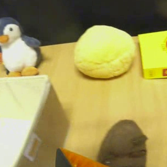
greater camera distance (the yellow ball at (103,50), the penguin toy at (15,47)): The penguin toy
greater camera distance (pixel (72,55), the wooden counter at (91,105)): Pixel (72,55)
greater camera distance (pixel (57,21), pixel (139,6)): Pixel (57,21)
greater camera distance (pixel (23,156), pixel (93,143)): Pixel (93,143)
